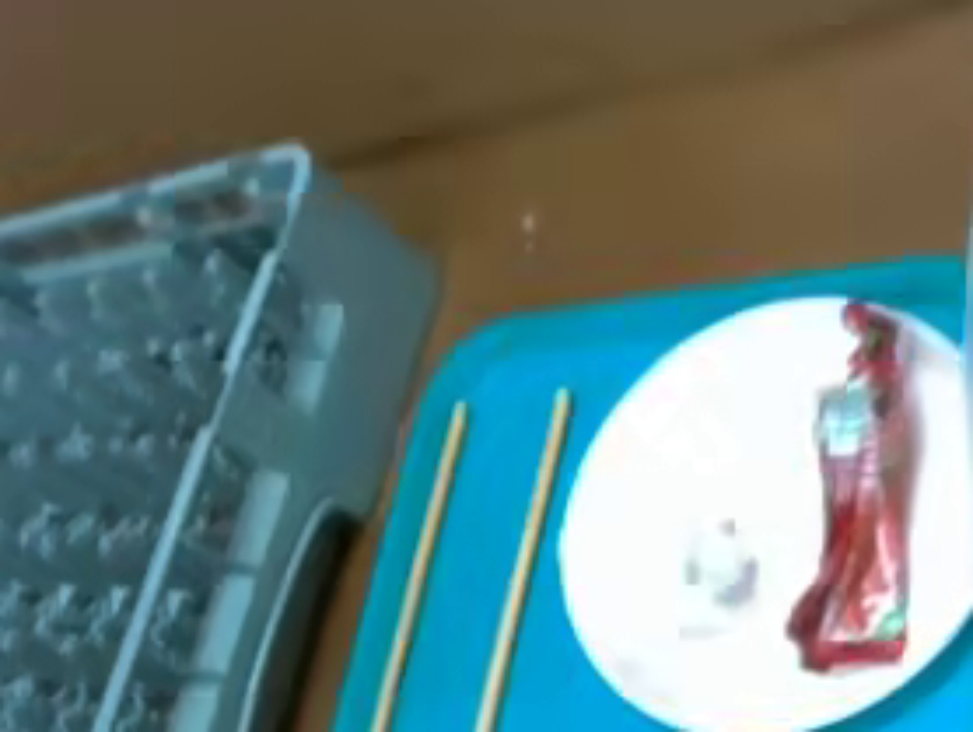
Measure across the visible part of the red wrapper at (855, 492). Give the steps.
Physical size ≈ 14.0 cm
Endpoints: (845, 662), (867, 305)
Size in the image = √((867 − 845)² + (662 − 305)²) = 358 px
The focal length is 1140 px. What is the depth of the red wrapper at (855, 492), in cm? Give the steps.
Distance from the camera = focal length × physical size / size in the image = 1140 × 14.0 / 358 = 44.6 cm
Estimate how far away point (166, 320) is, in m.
0.704
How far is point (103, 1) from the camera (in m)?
0.651
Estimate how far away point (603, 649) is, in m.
0.465
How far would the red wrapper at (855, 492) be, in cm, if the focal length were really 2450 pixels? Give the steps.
Distance from the camera = focal length × physical size / size in the image = 2450 × 14.0 / 358 = 95.8 cm
